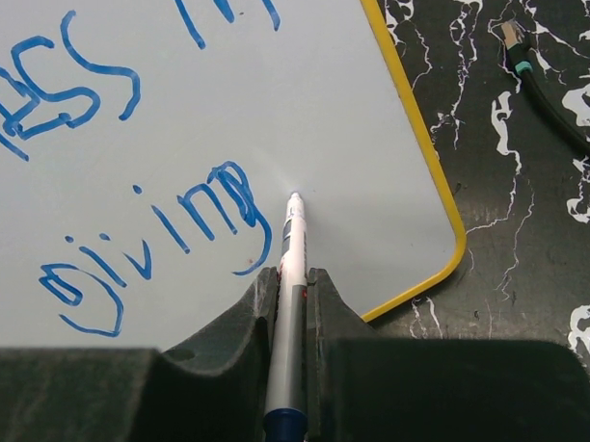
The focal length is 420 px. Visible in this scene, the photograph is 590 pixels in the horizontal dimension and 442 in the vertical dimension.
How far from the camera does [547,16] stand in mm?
305

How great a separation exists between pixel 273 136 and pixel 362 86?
43 millimetres

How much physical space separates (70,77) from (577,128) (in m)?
0.29

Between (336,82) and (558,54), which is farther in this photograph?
(558,54)

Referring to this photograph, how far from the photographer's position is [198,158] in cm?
18.2

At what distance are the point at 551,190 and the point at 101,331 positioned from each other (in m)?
0.28

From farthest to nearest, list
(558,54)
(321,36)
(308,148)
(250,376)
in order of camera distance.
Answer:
(558,54)
(308,148)
(321,36)
(250,376)

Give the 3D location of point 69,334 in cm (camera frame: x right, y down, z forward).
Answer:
(-11.5, 5.8, 21.7)

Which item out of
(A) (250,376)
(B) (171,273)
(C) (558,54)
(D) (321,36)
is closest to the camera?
(A) (250,376)

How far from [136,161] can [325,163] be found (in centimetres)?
8.1

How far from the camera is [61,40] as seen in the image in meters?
0.16

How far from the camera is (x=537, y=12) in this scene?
310mm

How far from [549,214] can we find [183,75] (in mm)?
225

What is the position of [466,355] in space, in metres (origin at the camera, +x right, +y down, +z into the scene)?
(0.014, 0.011, 0.033)

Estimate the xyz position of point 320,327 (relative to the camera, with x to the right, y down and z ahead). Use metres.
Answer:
(0.006, 0.023, 0.089)

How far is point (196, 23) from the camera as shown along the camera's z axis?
157 mm

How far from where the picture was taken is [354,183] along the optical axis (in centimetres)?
19.3

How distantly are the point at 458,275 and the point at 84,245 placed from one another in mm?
208

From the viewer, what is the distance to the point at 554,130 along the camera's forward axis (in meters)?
0.27

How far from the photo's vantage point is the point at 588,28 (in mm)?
290

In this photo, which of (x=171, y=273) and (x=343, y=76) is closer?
(x=343, y=76)

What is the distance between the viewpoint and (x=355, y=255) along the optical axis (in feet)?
0.70

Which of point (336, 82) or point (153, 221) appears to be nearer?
point (336, 82)
